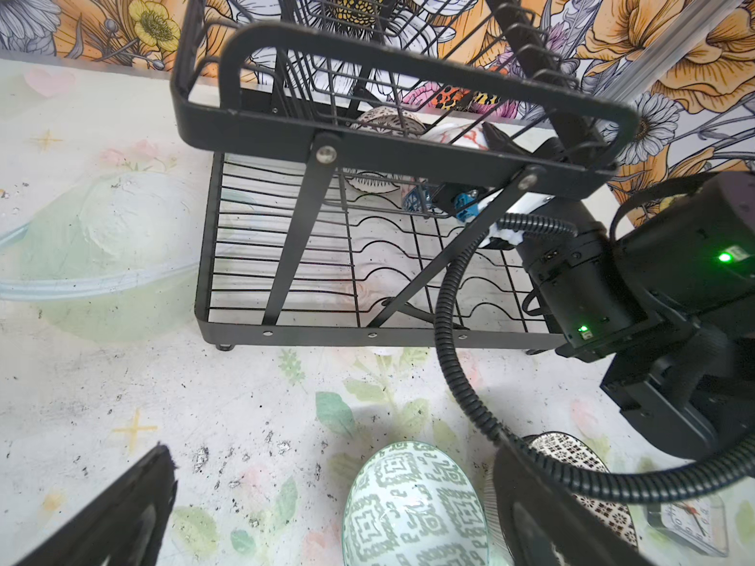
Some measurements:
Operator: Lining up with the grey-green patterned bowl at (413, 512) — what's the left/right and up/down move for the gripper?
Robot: 7.2 cm right and 21.8 cm down.
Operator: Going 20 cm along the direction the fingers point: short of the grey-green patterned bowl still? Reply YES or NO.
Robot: NO.
